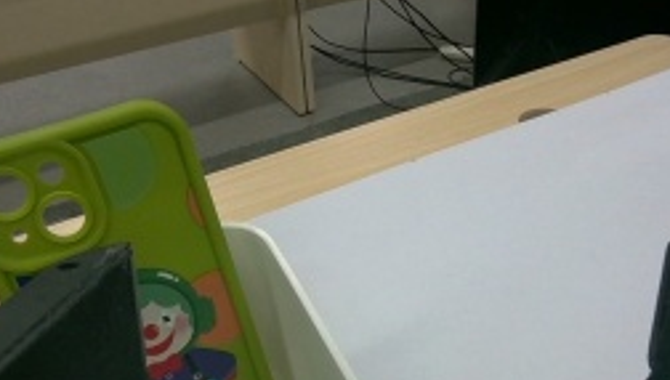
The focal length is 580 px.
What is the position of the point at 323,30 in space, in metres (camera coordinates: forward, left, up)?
(2.287, 0.044, 0.617)

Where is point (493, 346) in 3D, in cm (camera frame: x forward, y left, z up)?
(28.5, -8.0, -7.9)

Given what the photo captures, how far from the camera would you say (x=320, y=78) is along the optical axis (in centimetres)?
207.4

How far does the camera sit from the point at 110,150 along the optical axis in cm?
19.2

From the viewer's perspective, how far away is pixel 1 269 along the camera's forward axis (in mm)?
182

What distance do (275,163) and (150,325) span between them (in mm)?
279

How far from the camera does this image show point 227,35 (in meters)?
2.487

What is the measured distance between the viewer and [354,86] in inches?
79.14

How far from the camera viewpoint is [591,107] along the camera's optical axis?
1.574 feet

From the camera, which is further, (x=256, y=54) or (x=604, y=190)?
(x=256, y=54)

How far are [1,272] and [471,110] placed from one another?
1.400ft

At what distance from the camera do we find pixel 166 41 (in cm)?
160.7

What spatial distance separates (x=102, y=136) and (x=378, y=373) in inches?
6.58

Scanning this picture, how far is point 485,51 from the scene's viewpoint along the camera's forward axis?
1.515 metres

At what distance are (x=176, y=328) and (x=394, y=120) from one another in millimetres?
351

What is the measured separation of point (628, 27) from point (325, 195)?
1.218 m

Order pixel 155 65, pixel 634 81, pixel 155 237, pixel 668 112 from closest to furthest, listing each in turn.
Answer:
pixel 155 237 → pixel 668 112 → pixel 634 81 → pixel 155 65

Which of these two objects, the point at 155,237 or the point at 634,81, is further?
the point at 634,81

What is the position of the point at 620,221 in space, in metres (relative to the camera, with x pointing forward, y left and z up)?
(0.361, -0.182, -0.020)

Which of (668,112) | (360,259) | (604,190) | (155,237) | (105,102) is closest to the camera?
(155,237)

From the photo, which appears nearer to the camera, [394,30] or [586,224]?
[586,224]

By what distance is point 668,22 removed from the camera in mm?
1244

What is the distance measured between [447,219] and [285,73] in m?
1.556
